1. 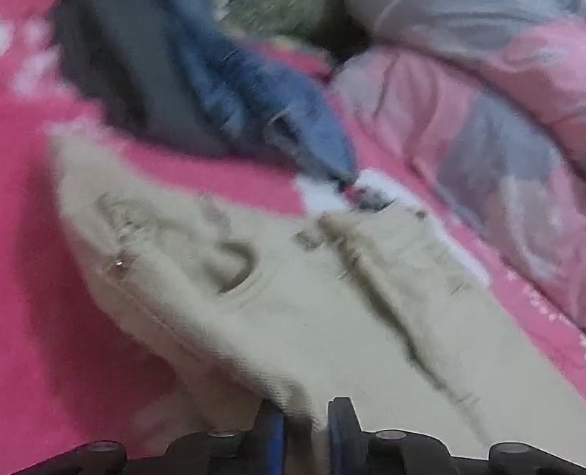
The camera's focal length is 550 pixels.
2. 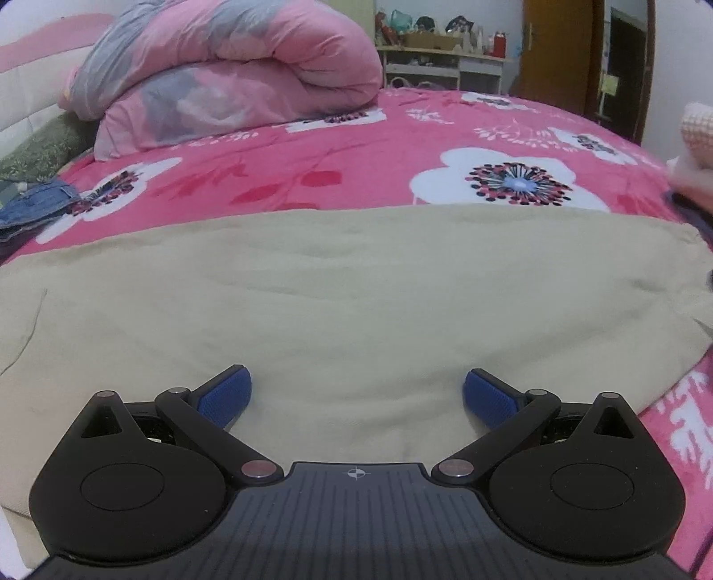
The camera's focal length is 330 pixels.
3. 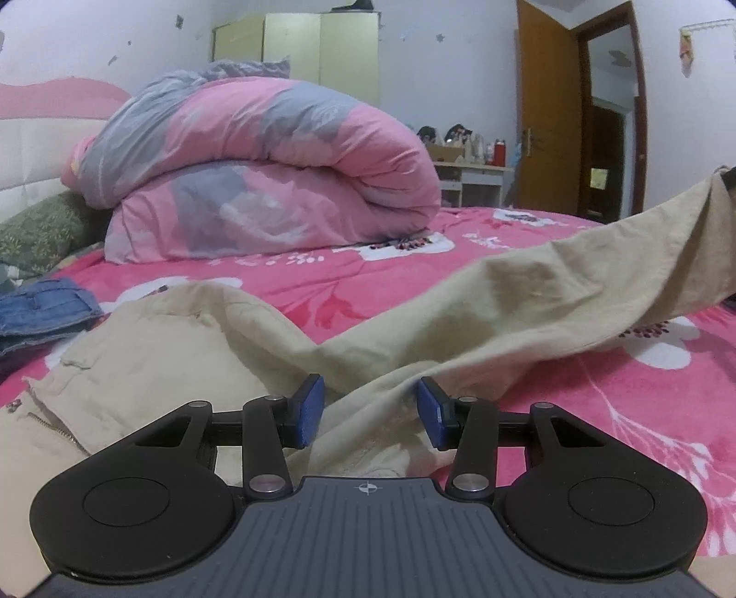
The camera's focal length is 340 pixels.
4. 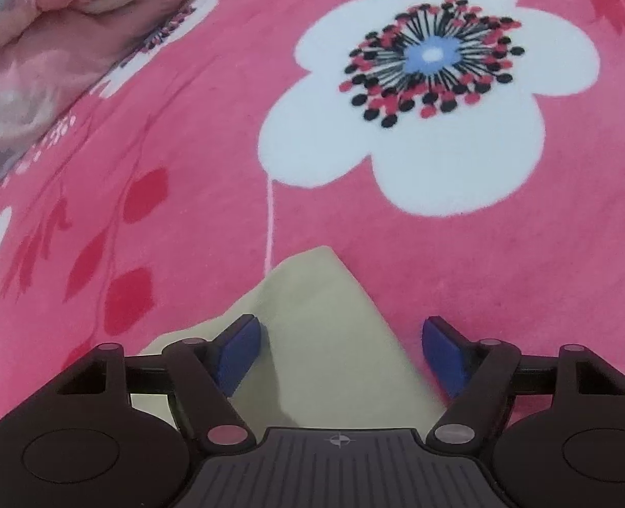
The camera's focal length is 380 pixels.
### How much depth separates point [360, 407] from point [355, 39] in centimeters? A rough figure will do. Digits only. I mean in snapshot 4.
14

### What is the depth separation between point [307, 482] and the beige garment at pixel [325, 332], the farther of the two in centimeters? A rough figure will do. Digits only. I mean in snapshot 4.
9

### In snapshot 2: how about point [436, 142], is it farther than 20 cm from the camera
yes

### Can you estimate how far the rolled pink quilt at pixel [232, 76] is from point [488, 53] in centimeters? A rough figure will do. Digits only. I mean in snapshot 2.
186

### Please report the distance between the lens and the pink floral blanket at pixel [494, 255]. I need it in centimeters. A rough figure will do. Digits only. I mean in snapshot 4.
15

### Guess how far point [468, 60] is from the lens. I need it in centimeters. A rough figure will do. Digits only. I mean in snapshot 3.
197

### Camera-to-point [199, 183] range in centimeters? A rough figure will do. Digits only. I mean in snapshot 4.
25

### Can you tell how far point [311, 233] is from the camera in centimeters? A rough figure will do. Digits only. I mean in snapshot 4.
20

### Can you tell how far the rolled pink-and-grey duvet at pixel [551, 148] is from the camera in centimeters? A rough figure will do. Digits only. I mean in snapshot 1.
69

